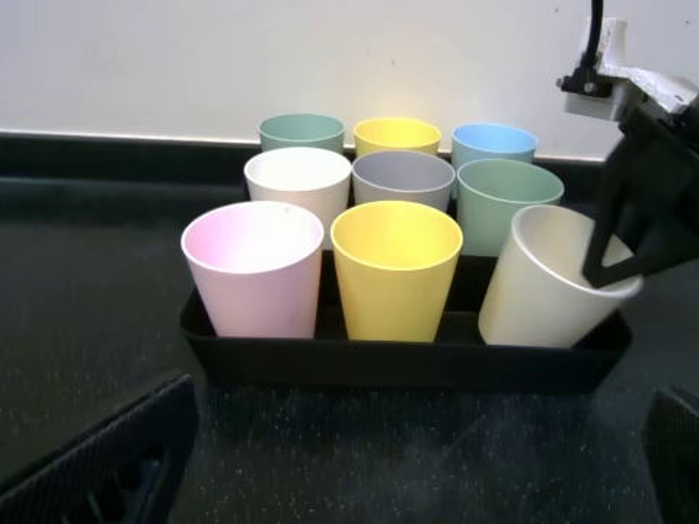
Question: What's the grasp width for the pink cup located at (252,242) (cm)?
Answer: Looks like 6.7 cm.

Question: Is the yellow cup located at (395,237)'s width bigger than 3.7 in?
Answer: No

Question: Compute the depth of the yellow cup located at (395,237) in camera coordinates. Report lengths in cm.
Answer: The yellow cup located at (395,237) sits about 31.9 cm away.

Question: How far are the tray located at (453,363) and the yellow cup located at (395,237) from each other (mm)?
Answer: Estimated: 93 mm.

